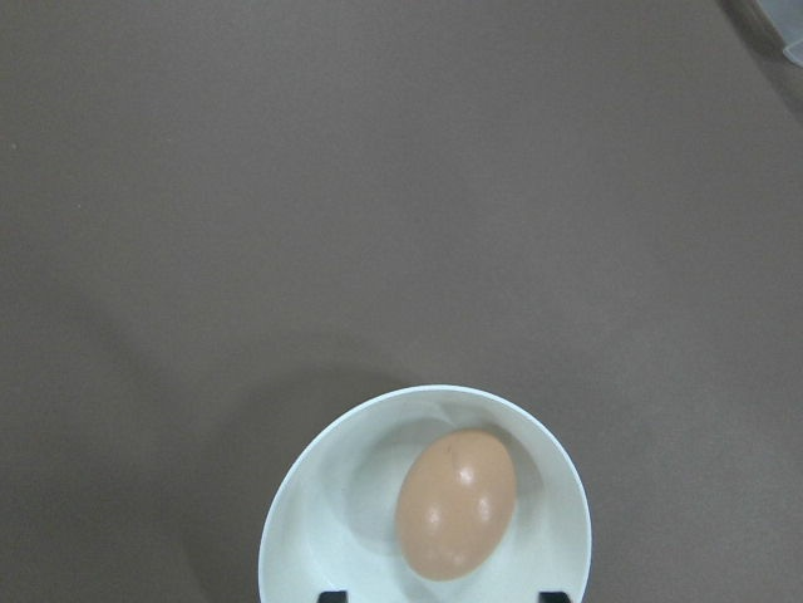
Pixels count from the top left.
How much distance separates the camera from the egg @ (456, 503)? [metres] 0.214 m
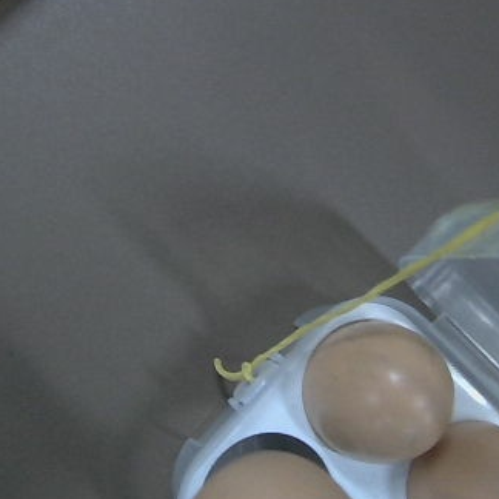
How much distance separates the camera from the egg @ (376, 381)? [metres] 0.202 m
